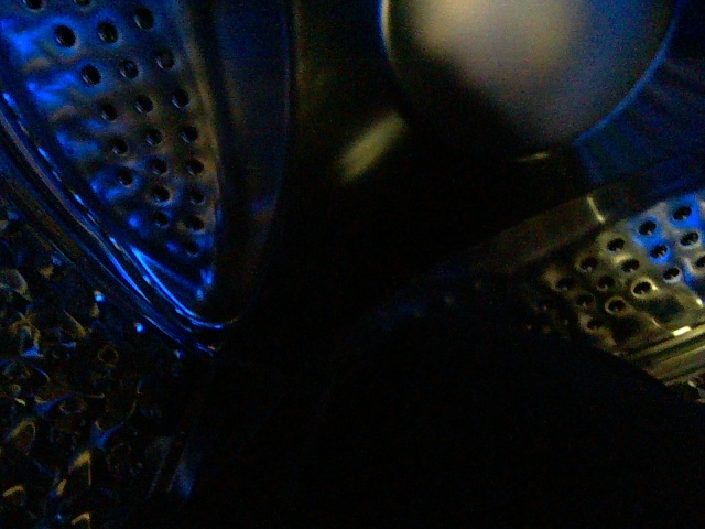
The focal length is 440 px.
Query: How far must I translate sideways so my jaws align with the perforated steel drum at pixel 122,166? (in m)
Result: To be in line with the perforated steel drum at pixel 122,166, the fingertips should slide 0.13 m to the left.
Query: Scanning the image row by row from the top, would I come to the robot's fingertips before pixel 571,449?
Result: Yes.
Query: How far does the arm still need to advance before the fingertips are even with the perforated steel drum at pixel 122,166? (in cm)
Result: Projected onto the approach axis, the distance from the fingertips to the perforated steel drum at pixel 122,166 comes to 15 cm.
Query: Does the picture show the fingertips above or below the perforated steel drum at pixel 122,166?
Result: In the picture, the fingertips are below the perforated steel drum at pixel 122,166.
